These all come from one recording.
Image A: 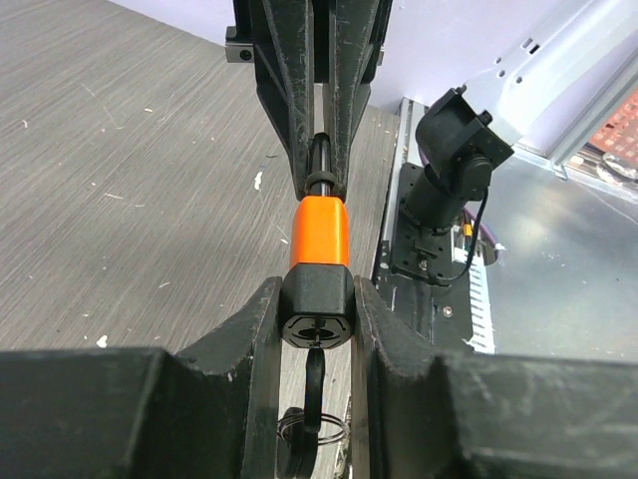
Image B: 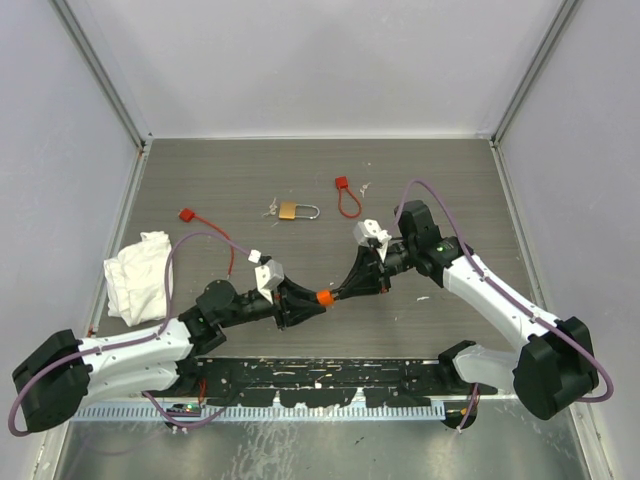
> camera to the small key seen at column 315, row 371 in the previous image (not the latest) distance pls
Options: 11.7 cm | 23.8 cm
11.7 cm
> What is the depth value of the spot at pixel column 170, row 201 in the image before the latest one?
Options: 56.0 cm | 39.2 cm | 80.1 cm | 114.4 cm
39.2 cm
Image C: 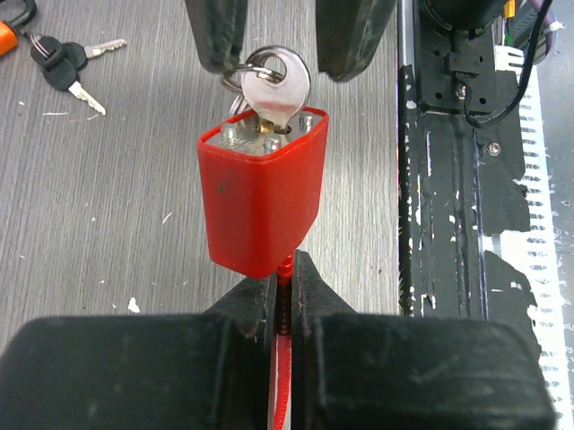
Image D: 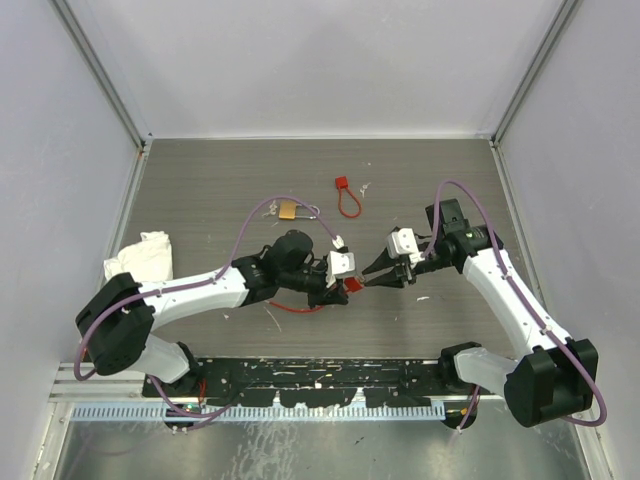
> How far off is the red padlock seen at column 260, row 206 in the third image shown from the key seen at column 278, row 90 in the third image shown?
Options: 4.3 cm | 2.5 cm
2.5 cm
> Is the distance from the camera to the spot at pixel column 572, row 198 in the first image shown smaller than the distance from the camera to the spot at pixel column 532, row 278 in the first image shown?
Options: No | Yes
No
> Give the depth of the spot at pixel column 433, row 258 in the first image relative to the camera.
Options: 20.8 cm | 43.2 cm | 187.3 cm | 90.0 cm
43.2 cm
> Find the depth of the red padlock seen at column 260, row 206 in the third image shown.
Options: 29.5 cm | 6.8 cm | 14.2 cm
6.8 cm
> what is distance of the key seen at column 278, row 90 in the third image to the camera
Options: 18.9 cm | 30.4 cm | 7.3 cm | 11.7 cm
7.3 cm
